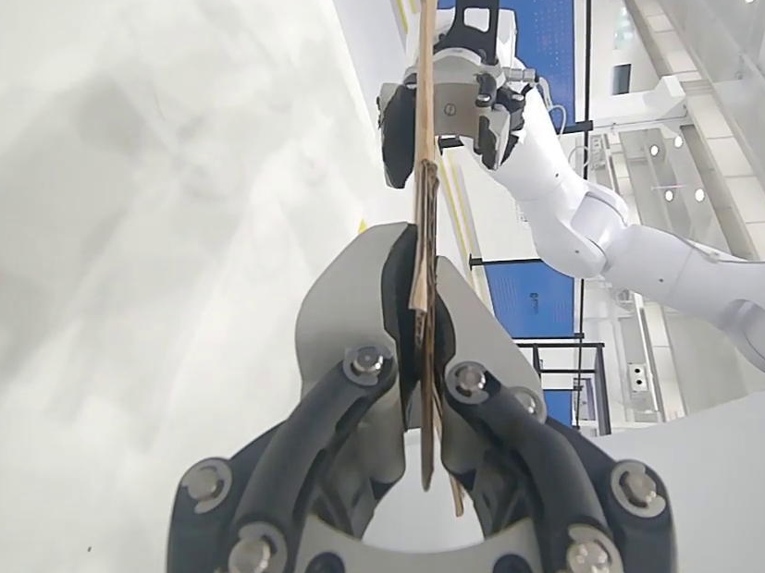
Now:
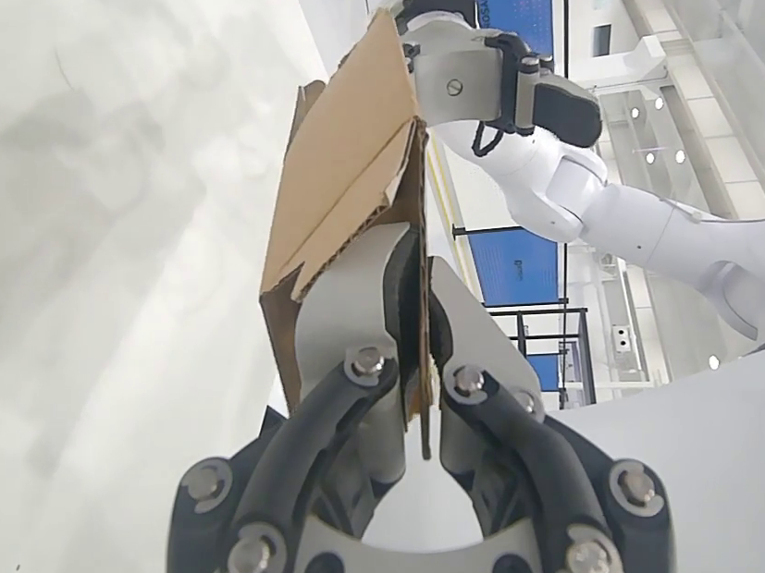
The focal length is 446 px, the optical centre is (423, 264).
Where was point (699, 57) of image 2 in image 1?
[719, 98]
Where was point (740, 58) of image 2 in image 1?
[760, 99]
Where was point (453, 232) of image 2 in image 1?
[470, 262]
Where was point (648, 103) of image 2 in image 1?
[668, 141]
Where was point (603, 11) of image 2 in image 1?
[623, 51]
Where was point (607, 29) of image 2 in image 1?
[627, 68]
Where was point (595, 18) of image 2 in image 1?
[615, 57]
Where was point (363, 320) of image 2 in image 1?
moved
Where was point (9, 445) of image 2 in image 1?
[85, 433]
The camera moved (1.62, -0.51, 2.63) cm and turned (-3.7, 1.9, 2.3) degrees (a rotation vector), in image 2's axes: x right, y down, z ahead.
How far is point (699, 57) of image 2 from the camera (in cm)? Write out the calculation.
Match in image 1: (719, 98)
Lens distortion: too large to triangulate
Depth ≈ 509.8 cm
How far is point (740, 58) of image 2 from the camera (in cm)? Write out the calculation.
Match in image 1: (760, 99)
Lens distortion: too large to triangulate
Depth ≈ 456.5 cm
